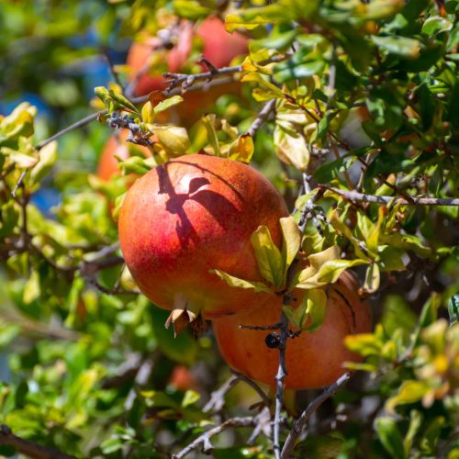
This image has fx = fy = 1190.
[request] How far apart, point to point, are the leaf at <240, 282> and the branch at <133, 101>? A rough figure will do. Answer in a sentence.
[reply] The leaf at <240, 282> and the branch at <133, 101> are 7 inches apart.
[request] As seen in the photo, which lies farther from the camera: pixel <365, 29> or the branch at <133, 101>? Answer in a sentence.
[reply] Between pixel <365, 29> and the branch at <133, 101>, the one lying at greater depth is the branch at <133, 101>.
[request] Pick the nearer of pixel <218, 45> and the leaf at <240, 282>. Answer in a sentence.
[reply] Comparing how far pixel <218, 45> and the leaf at <240, 282> are from the camera, the nearer is the leaf at <240, 282>.
